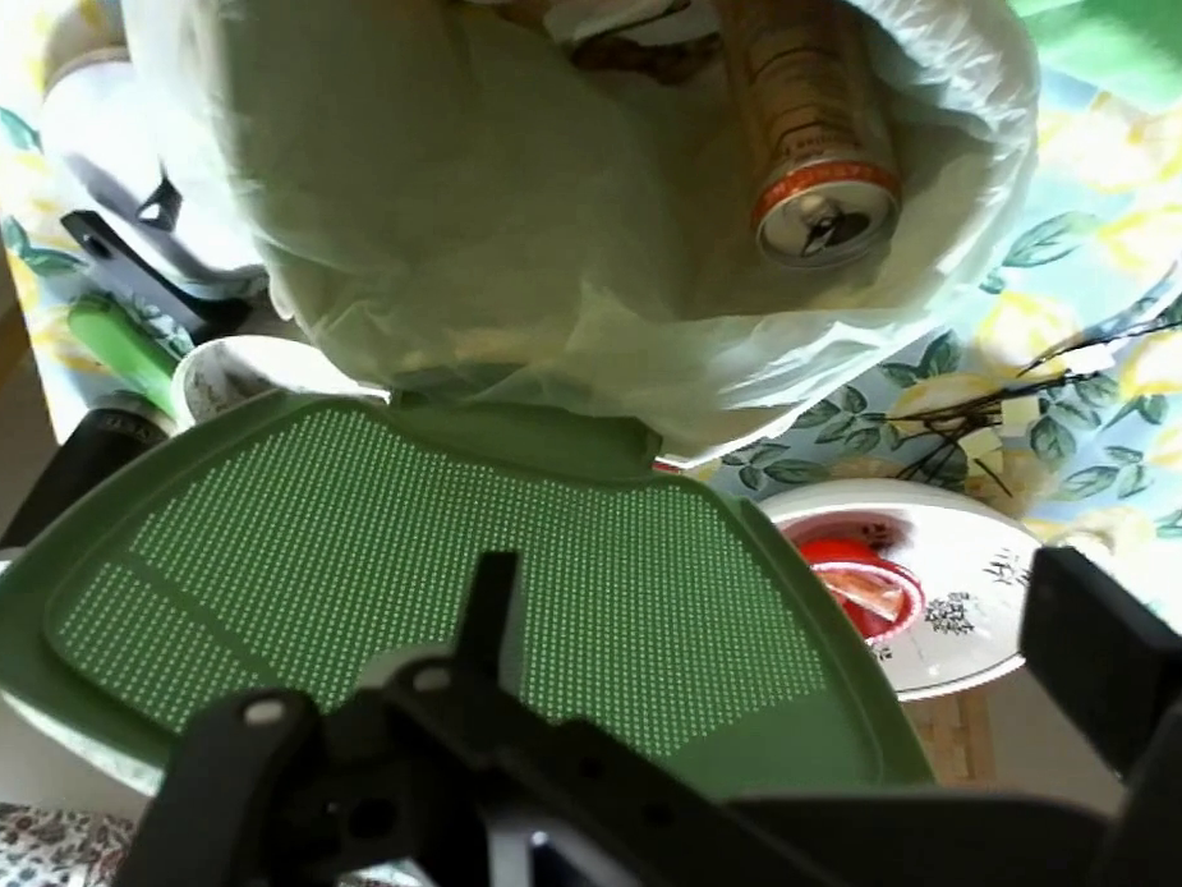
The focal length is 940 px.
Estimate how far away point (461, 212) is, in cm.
39.0
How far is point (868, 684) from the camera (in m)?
0.334
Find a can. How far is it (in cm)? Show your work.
Location: (798, 53)
Opposite edges: (748, 137), (881, 115)
Apparent size = sqrt((881 - 748)^2 + (137 - 115)^2) = 135 px
Actual size: about 5.0 cm
Distance from the camera = focal length * actual size / apparent size = 940 * 5.0 / 135 = 34.8 cm
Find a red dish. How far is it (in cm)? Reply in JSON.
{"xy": [872, 586], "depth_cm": 78.9}
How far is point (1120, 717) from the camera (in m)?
0.132
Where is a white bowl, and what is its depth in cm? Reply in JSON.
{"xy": [946, 534], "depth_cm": 76.0}
